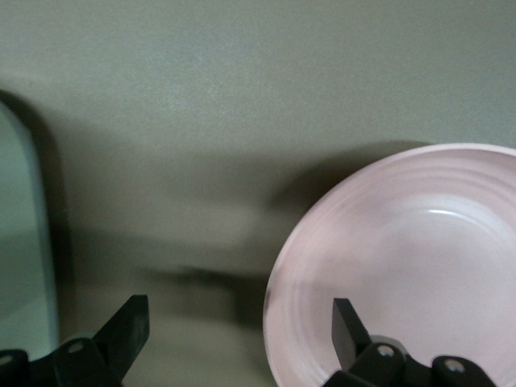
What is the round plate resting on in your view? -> A plain greyish surface
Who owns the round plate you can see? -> I can't tell from the photo who owns the plate.
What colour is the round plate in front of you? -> The round plate is pink.
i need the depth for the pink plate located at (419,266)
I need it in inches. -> 7.5 in.
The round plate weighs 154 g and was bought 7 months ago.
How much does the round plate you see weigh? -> The round plate weighs 154 g.
